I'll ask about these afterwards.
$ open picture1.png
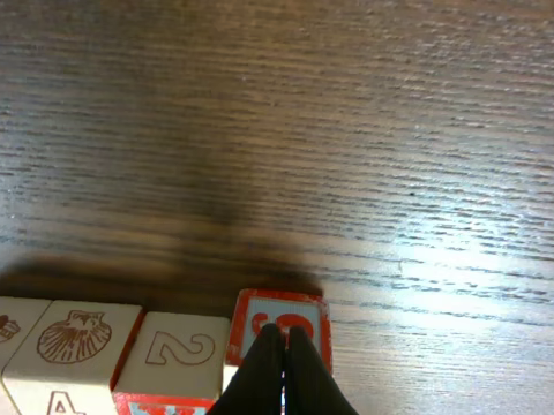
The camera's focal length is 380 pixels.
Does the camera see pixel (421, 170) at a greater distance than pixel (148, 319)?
no
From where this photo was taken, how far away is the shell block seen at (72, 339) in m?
Depth: 0.114 meters.
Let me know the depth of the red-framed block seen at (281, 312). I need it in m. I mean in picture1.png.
It's 0.113 meters away.
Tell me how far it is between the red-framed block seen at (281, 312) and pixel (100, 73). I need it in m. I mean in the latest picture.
I get 0.081 meters.
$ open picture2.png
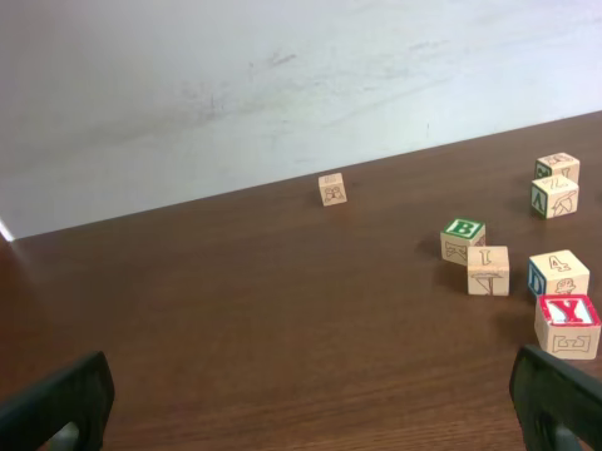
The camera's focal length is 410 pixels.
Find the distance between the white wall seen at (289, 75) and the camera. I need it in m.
Somewhere near 0.559 meters.
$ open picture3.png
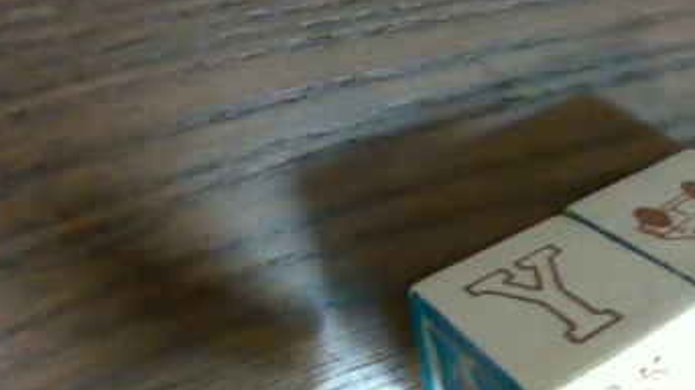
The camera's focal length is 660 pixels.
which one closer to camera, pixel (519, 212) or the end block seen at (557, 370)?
It's the end block seen at (557, 370).
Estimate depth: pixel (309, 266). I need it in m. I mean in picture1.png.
Looks like 0.117 meters.
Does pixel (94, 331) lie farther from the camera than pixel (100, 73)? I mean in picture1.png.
yes
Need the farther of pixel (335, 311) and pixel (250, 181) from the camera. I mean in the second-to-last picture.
Looks like pixel (250, 181).
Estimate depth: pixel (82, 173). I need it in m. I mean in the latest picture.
Pixel (82, 173) sits about 0.075 meters away.
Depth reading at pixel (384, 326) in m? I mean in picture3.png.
The camera is 0.102 meters from pixel (384, 326).
